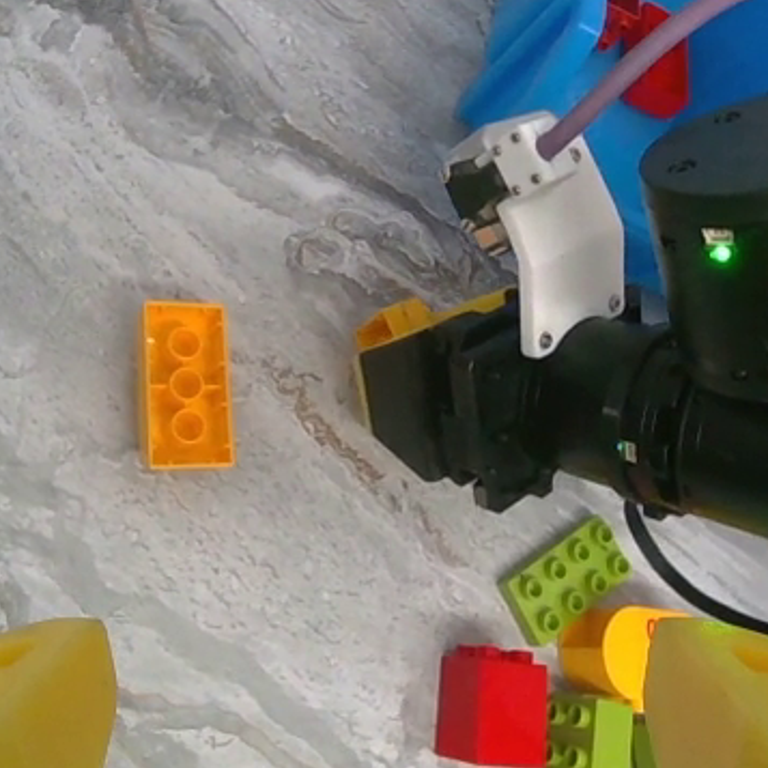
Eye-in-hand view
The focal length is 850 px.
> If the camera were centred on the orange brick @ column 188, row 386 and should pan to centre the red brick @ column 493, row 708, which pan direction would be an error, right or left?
Left.
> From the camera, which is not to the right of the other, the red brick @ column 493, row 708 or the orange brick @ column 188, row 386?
The orange brick.
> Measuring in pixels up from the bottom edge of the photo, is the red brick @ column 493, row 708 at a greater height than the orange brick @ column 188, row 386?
No.
